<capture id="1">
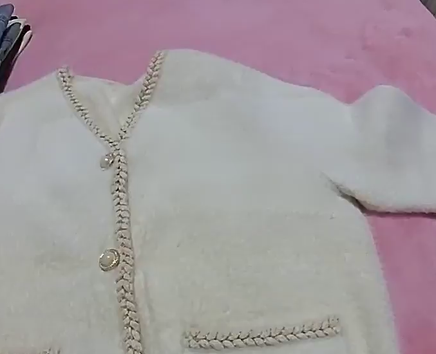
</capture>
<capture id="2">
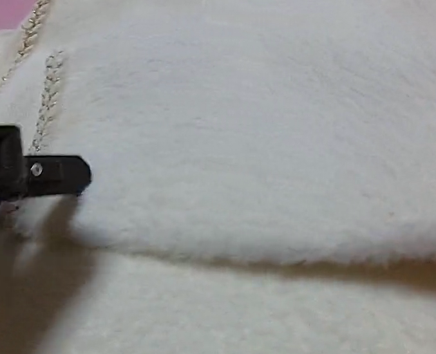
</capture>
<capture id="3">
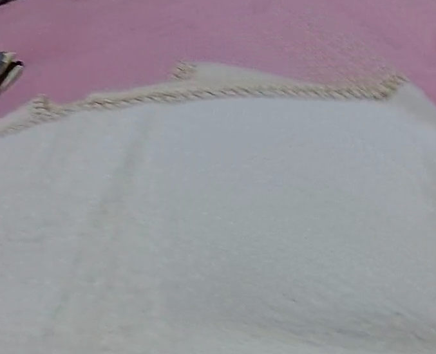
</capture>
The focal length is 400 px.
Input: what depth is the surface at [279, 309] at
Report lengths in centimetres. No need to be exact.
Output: The camera is 18 cm from the surface at [279, 309].
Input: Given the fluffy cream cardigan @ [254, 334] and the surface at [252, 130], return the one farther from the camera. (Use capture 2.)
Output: The surface at [252, 130] sits farther back.
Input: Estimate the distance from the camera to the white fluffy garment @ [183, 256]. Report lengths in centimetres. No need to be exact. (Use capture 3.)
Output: It's roughly 21 cm from the lens.
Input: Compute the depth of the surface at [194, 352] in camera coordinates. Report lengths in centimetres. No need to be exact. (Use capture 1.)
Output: 32 cm.
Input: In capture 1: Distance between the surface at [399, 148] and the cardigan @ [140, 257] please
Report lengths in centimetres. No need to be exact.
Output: That's roughly 34 cm.
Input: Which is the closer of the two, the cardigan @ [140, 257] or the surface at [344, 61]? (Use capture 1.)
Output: The cardigan @ [140, 257] is the nearer one.
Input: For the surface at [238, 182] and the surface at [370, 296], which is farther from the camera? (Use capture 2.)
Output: The surface at [238, 182] sits farther back.
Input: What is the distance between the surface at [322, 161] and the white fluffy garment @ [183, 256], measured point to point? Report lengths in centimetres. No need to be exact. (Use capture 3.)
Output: Just about 12 cm.
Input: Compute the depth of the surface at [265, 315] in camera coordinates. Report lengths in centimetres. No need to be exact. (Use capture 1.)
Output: About 35 cm from the camera.
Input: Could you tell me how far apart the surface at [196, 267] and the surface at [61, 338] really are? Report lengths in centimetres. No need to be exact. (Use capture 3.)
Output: It's about 8 cm.
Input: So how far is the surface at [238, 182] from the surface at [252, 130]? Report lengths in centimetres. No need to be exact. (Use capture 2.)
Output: About 3 cm apart.
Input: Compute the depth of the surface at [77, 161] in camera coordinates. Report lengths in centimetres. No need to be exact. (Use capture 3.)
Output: 29 cm, roughly.
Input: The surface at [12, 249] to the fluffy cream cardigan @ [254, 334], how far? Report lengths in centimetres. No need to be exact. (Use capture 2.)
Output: It comes to 13 cm.
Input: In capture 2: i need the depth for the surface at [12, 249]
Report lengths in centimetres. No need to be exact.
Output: About 17 cm from the camera.
